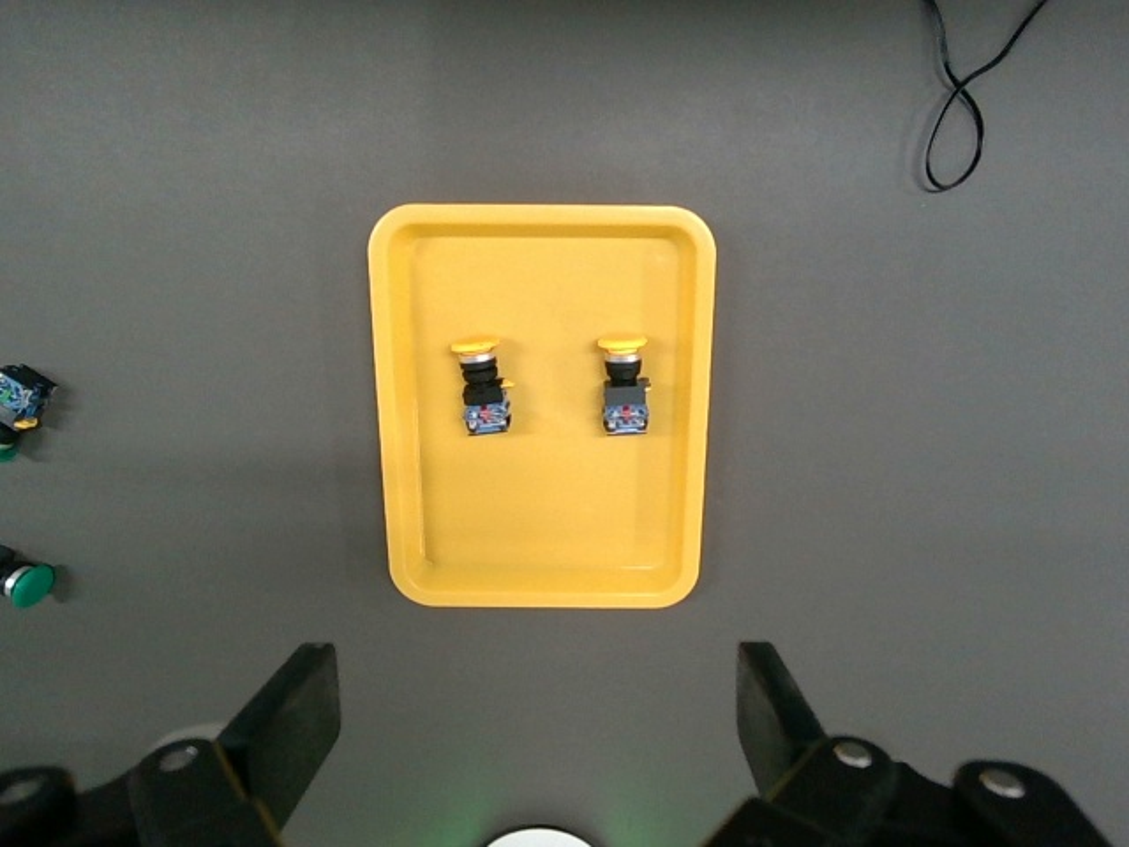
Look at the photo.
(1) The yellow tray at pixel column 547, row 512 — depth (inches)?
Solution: Roughly 23.6 in
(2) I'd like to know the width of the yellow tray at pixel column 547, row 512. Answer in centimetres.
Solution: Roughly 26.4 cm
